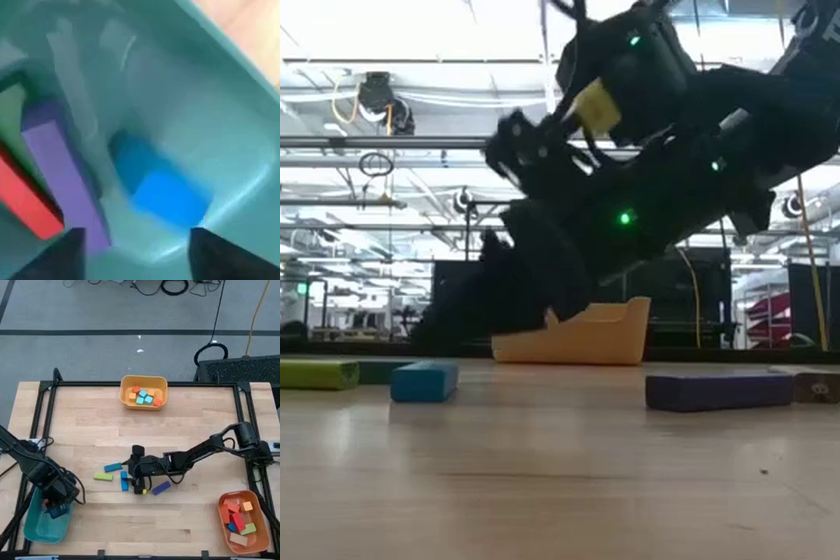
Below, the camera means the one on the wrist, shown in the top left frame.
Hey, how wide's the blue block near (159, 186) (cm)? Roughly 3.1 cm
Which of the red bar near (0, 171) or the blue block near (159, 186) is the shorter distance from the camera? The red bar
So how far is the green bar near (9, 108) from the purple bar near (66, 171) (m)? Roughly 0.037 m
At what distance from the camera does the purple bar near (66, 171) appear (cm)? Roughly 15.5 cm
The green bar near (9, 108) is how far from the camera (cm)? Roughly 15.5 cm
